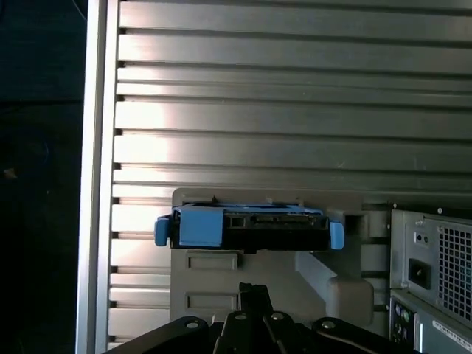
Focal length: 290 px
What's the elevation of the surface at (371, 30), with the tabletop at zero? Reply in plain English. Its height is 0.0 in.
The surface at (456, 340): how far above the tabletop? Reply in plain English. It's 4.2 in up.
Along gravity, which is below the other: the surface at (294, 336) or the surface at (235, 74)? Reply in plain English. It's the surface at (235, 74).
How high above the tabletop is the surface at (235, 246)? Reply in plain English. It's 6.1 in up.
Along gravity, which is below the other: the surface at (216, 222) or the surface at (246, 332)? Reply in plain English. It's the surface at (216, 222).
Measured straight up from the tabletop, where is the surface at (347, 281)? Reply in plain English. Its height is 5.6 in.
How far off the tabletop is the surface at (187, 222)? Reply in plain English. It's 6.3 in up.
